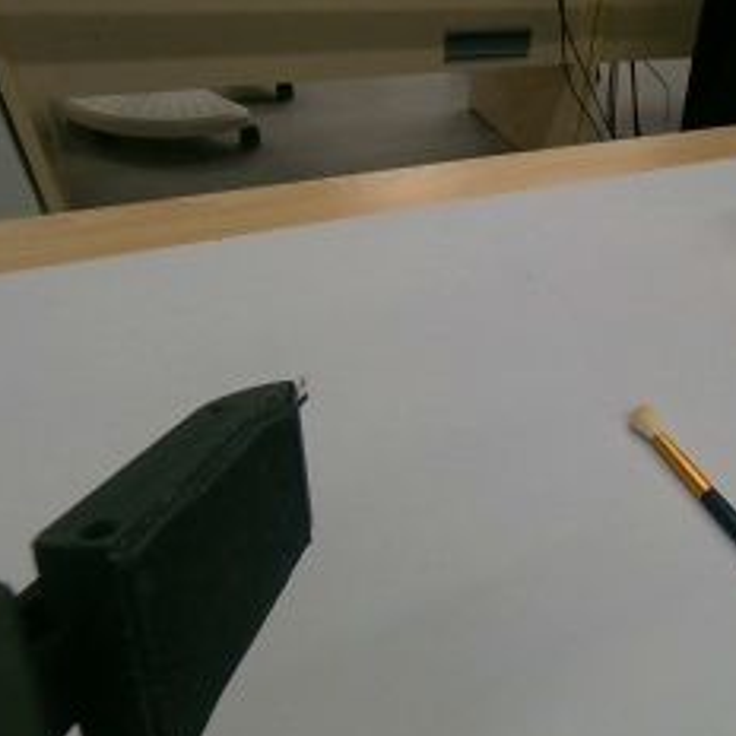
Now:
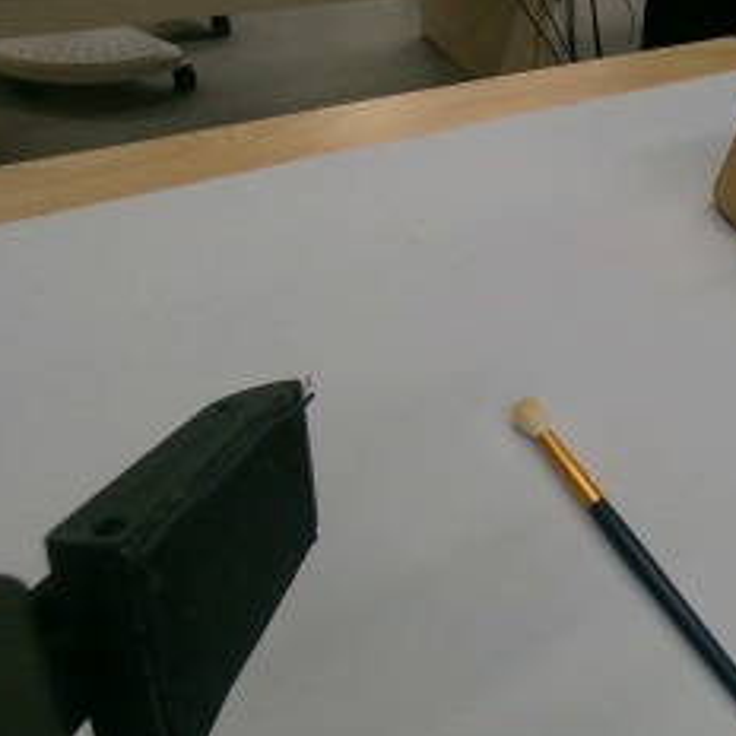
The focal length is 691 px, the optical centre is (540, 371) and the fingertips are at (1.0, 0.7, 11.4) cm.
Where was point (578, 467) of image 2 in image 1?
[690, 463]
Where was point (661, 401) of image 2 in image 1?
out of view
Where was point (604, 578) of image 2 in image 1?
[718, 554]
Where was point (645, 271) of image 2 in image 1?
[727, 311]
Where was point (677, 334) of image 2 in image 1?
out of view
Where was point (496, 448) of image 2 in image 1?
[616, 447]
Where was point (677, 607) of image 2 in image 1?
out of view
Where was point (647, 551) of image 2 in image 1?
out of view
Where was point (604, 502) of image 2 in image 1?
[714, 492]
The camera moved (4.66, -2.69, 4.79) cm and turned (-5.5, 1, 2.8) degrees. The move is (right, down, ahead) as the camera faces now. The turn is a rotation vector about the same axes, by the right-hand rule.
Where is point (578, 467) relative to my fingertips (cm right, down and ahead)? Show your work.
Same point in image 1: (690, 463)
Lens distortion: small
Without the rotation = (690, 463) rotated by (5.5, -1, -2.8) degrees = (679, 389)
Disparity in x = 679 - 578 = 101 px
Pixels from centre = 679 - 540 = 139 px
Depth = (focal length × move right - pixels from centre × move ahead) / disparity = (691 × 4.66 - 139 × 4.79) / 101 = (3220.06 - 665.81) / 101 = 2554.25 / 101 = 25.3 cm
Right of the camera = (x - centre x) × depth / focal length = (578 - 540) × 25.3 / 691 = 1.4 cm
Down from the camera = (y - centre y) × depth / focal length = (467 - 371) × 25.3 / 691 = 3.5 cm
From the fingertips = (right, down, depth) - fingertips = (1.4, 3.5, 25.3) - (1.0, 0.7, 11.4) = (0.4, 2.8, 13.9) cm
Between the fingers? no
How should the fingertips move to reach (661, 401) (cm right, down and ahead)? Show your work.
Same point in image 1: out of view, so can't triangulate
Estimated depth ≈ 28.8 cm
Right of the camera = (x - centre x) × depth / focal length = (661 - 540) × 28.8 / 691 = 5.0 cm
Down from the camera = (y - centre y) × depth / focal length = (401 - 371) × 28.8 / 691 = 1.3 cm
From the fingertips = (right, down, depth) - fingertips = (5.0, 1.3, 28.8) - (1.0, 0.7, 11.4) = (4.0, 0.6, 17.4) cm
Between the fingers? no
